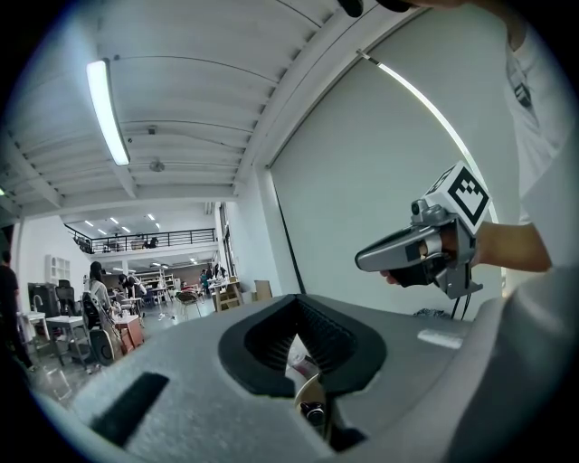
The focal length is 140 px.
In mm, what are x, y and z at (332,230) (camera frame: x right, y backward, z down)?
(348, -1193, 5)

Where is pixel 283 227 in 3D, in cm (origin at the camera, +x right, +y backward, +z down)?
(-12.5, -175.1, -2.8)

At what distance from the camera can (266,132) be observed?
4.739 ft

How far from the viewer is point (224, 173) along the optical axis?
2177 millimetres

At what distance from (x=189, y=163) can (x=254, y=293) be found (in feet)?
7.867

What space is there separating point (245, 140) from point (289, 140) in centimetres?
64.4

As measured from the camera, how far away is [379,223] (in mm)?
857

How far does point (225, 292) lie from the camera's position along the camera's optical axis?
2756 millimetres

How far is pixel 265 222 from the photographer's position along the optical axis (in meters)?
1.650

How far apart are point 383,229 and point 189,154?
2417 millimetres

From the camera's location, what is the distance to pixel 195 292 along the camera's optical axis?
2424 mm

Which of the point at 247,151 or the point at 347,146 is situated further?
the point at 247,151

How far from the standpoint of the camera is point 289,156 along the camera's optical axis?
1.548 m

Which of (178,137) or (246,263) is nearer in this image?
(178,137)

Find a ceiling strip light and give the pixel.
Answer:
(106, 110)

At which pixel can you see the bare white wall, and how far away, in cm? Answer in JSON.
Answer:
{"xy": [361, 190], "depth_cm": 93.5}

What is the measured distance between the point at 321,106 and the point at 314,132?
0.284 meters

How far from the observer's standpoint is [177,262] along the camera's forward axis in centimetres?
431.7

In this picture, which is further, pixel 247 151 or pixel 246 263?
pixel 246 263
